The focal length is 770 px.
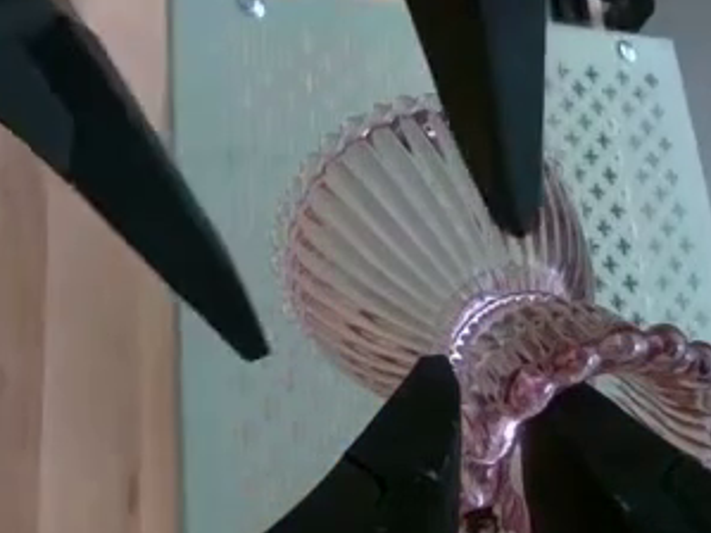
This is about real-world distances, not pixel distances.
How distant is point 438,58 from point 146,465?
0.309 meters

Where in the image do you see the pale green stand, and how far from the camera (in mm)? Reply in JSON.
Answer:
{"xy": [362, 65], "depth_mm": 302}

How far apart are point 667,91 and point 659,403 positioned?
0.274 m

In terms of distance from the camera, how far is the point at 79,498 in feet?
1.207

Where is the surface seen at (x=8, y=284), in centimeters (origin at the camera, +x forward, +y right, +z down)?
(38.6, -16.6, 0.8)

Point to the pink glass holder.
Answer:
(460, 312)

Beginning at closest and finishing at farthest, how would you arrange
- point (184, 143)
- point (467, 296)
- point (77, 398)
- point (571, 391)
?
point (571, 391)
point (467, 296)
point (184, 143)
point (77, 398)

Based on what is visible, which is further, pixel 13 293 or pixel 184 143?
pixel 13 293

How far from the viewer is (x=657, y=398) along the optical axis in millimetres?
107

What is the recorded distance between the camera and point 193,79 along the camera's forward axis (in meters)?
0.279

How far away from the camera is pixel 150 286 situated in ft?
1.327

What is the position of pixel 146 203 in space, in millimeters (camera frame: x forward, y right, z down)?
(105, -27, -8)

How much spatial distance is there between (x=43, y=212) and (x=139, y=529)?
16.2 centimetres

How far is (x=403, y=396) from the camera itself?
0.296ft

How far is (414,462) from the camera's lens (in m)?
0.073

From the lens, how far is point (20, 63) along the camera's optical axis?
0.094 metres

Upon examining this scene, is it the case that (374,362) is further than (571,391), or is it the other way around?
(374,362)

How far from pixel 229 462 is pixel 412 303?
0.126 m

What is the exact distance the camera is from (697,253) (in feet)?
1.050
